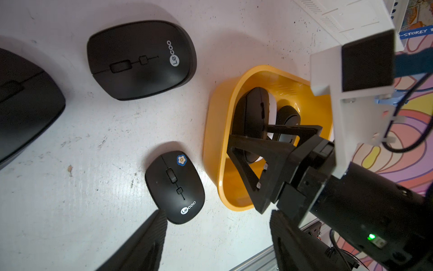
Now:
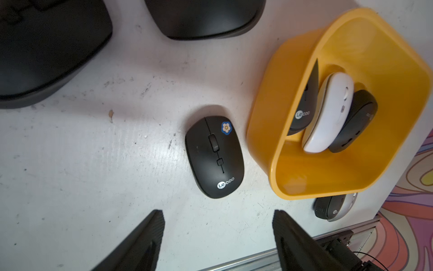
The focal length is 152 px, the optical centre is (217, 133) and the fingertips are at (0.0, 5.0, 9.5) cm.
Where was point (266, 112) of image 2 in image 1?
[211, 142]
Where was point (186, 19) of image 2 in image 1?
[133, 84]
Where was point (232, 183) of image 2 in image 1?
[194, 207]
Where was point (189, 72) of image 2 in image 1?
[142, 120]
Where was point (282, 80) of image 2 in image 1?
[218, 117]
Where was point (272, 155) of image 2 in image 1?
[218, 174]
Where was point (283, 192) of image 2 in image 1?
[234, 205]
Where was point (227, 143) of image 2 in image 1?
[184, 173]
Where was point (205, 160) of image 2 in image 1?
[166, 192]
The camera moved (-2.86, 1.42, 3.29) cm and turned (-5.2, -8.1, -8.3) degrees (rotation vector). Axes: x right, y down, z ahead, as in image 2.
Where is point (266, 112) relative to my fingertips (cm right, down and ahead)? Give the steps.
Same point in image 1: (211, 142)
Lens distortion: small
Corrected for the turn = (211, 142) rotated by (5.2, 8.1, 8.3) degrees = (232, 129)
Shift in x = 232 - 266 = -34 px
Pixels from centre = 232 - 217 = 15 px
Depth = (focal length * move right - pixels from centre * move ahead) / shift = (152 * (-2.86) - 15 * 3.29) / (-34) = (-434.72 - 49.35) / (-34) = -484.07 / (-34) = 14.2 cm
Right of the camera ≈ 4.6 cm
Down from the camera ≈ -1.8 cm
From the fingertips = (right, down, depth) - fingertips = (4.6, -1.8, 14.2) - (0.0, 5.0, 9.5) = (4.6, -6.8, 4.7) cm
Is that point where the fingertips would close? no
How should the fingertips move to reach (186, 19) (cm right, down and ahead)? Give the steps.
Same point in image 1: (133, 84)
Lens distortion: small
Corrected for the turn = (133, 84) rotated by (5.2, 8.1, 8.3) degrees = (165, 62)
Shift in y = 62 - 19 = 43 px
Pixels from centre = 62 - 133 = -71 px
Depth = (focal length * move down - pixels from centre * move ahead) / shift = (152 * 1.42 - (-71) * 3.29) / 43 = (215.84 - (-233.59)) / 43 = 449.43 / 43 = 10.5 cm
Right of the camera ≈ -2.1 cm
Down from the camera ≈ -7.4 cm
From the fingertips = (right, down, depth) - fingertips = (-2.1, -7.4, 10.5) - (0.0, 5.0, 9.5) = (-2.1, -12.4, 1.0) cm
Is that point where the fingertips would close? no
